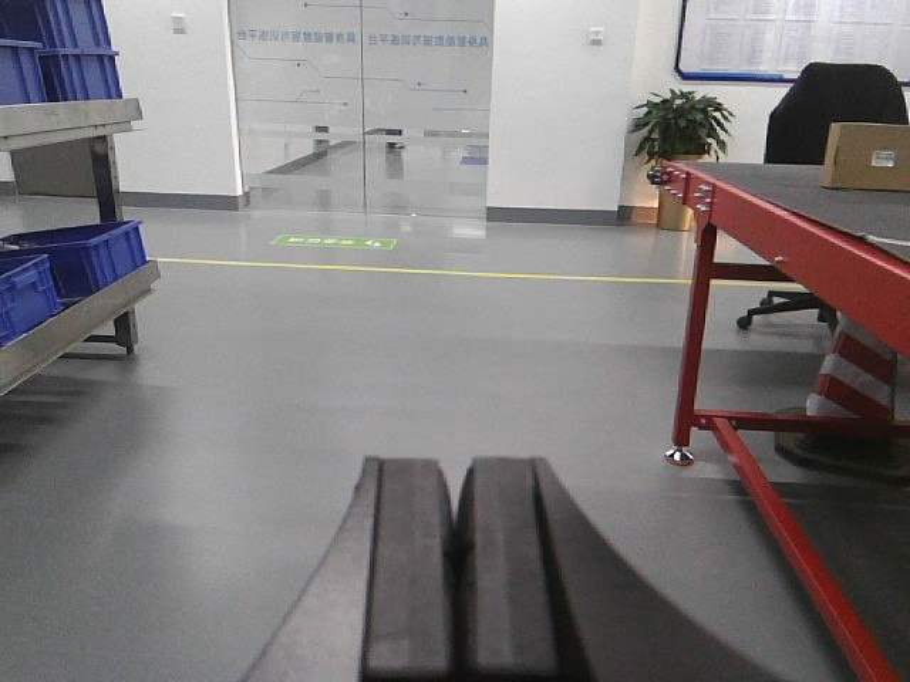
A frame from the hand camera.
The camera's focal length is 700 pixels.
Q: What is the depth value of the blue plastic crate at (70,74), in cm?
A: Its depth is about 191.4 centimetres.
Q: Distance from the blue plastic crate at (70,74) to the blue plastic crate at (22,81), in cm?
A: The distance is about 23.1 centimetres.
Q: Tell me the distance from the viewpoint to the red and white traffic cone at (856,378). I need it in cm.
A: The depth is 188.0 centimetres.
